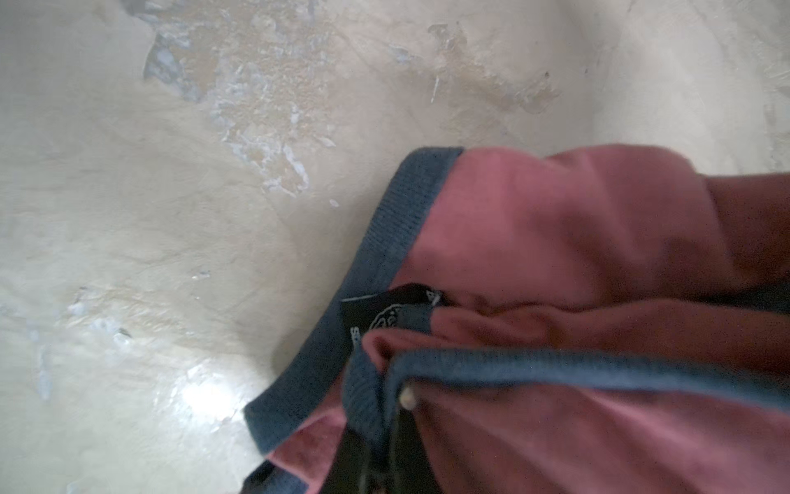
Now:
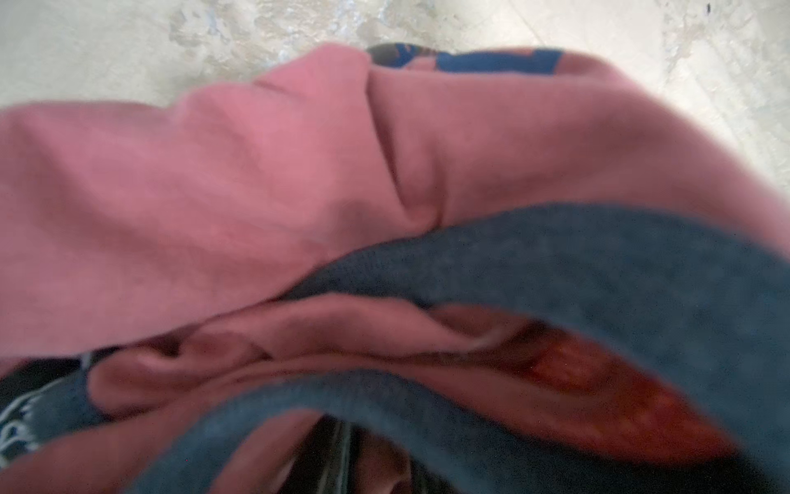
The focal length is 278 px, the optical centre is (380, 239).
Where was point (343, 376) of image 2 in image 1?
moved
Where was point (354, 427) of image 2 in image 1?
moved
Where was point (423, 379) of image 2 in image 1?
moved
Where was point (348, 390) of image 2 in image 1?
moved
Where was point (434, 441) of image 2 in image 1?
moved
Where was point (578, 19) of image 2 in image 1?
out of view
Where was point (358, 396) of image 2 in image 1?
moved
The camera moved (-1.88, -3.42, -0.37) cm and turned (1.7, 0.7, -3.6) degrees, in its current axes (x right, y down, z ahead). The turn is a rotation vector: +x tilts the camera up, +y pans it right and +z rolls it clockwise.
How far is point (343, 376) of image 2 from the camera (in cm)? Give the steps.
In image 1: it moved, so can't triangulate
Estimated depth ≈ 7.8 cm
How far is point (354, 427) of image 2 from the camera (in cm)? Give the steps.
In image 1: it moved, so can't triangulate
Estimated depth ≈ 7.6 cm
